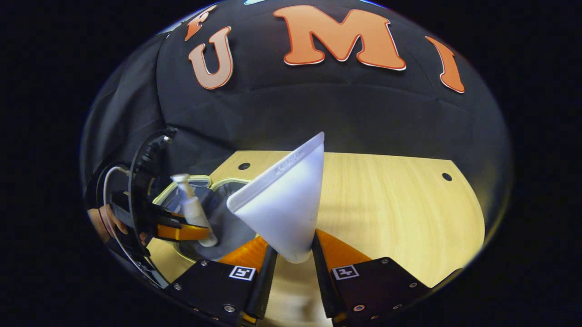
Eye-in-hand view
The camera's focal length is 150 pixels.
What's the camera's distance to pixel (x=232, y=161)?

Roughly 65.3 centimetres.

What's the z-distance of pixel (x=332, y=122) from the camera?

Its depth is about 46.9 centimetres.

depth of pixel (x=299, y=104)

Close to 44.1 centimetres.

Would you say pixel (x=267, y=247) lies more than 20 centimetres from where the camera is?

no

